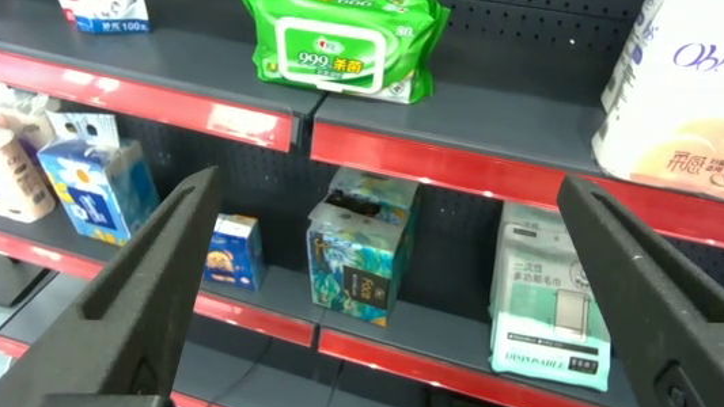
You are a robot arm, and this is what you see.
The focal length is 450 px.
<question>checking depth order, the tissue pack near (707, 83) or the point at (484, 118) nearer the camera? Tell me briefly.</question>
<answer>The tissue pack near (707, 83) is in front.</answer>
<question>So how far is the tissue pack near (707, 83) from the point at (405, 315) in centimetres? Tell me briefly.</question>
<answer>52.0 cm</answer>
<question>What is the true 3D distance from the point at (295, 31) to the point at (438, 247) in centimetres? Tell me briefly.</question>
<answer>~51.5 cm</answer>
<question>How do the point at (22, 315) and the point at (309, 34) compare, which is closer to the camera? Tell me briefly.</question>
<answer>It looks like the point at (309, 34) is nearer.</answer>
<question>Is the separation between the point at (405, 315) and the camera under 40 cm? (yes/no)</question>
<answer>No.</answer>
